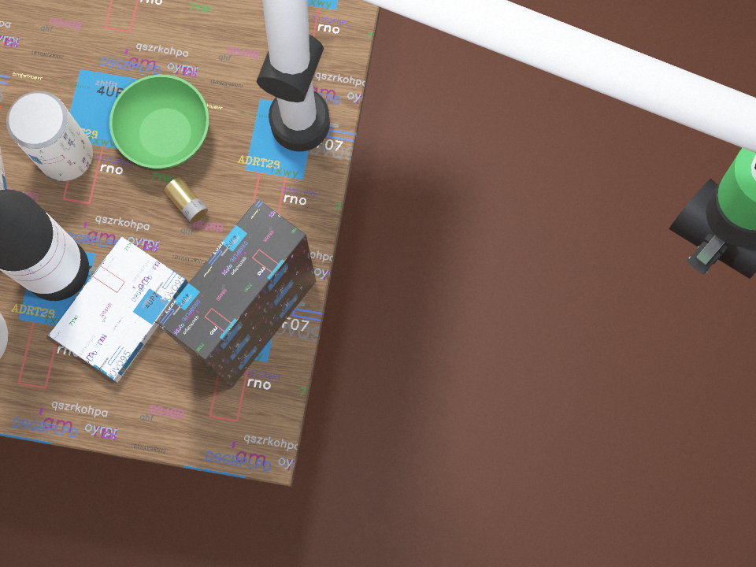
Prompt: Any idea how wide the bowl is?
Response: 0.113 meters

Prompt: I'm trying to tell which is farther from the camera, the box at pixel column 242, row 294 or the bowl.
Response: the bowl

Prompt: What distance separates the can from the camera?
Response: 1.192 meters

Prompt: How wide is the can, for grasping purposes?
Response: 0.065 meters

